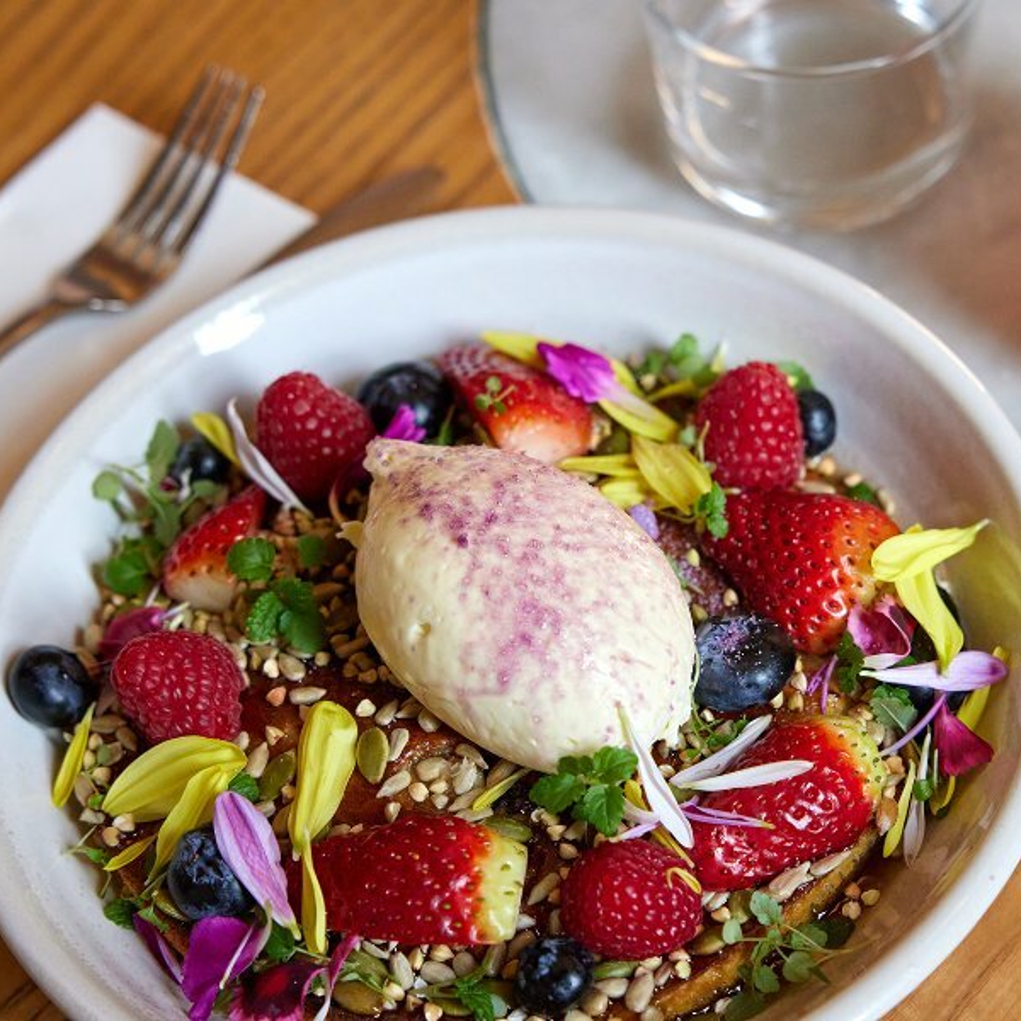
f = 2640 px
**I'd like to know the width of the blueberry at (741, 662). I need it in centimeters.**
Looks like 1.8cm.

**how far away is the blueberry at (741, 662) from the camera in this shot
I need it in centimeters.**
Its depth is about 46.7cm.

**Let's figure out how wide the raspberry at (630, 901) is. I need it in centimeters.**
Close to 2.3cm.

